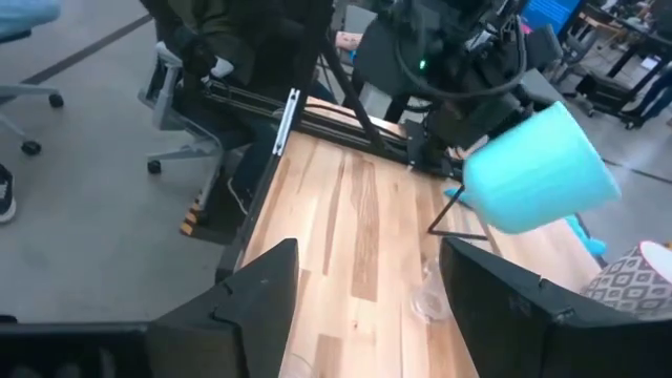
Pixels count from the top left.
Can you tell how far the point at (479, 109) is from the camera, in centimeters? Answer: Depth: 28.2 cm.
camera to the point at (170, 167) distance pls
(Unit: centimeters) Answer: Maybe 175.1 cm.
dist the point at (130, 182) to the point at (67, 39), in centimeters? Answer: My estimate is 147.7 cm.
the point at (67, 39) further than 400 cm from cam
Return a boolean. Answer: False
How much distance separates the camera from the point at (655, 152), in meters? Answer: It's roughly 4.126 m from the lens.
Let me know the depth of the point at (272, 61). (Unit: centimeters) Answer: 123.2 cm.
